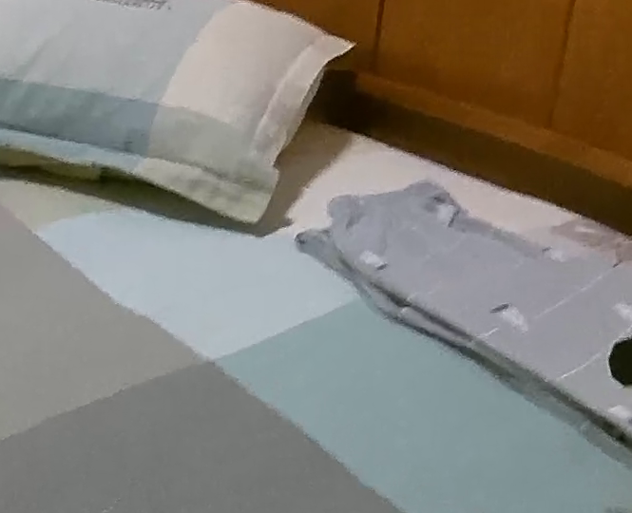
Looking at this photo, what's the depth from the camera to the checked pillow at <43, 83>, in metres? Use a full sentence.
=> The distance between the lens and the checked pillow at <43, 83> is 0.608 metres.
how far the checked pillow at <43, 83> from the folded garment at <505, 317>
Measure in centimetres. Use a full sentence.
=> The estimated distance from the folded garment at <505, 317> to the checked pillow at <43, 83> is 45.0 centimetres.
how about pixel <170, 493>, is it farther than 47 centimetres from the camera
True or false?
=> false
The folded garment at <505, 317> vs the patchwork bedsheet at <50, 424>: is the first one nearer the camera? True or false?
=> false
